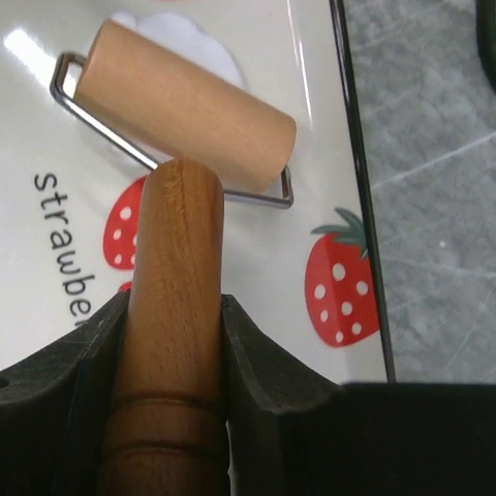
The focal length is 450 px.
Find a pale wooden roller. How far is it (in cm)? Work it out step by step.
Position in the image: (165, 103)
Edges: (87, 61), (284, 166)
Apparent size = √((284 - 87)² + (166 - 61)²) = 223 px
Actual size ≈ 9.4 cm
Distance = focal length · actual size / apparent size = 450 · 9.4 / 223 = 19.0 cm
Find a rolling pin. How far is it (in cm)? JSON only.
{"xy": [165, 438], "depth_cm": 9.5}
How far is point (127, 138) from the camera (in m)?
0.206
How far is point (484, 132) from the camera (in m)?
0.258
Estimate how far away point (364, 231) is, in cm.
25.4
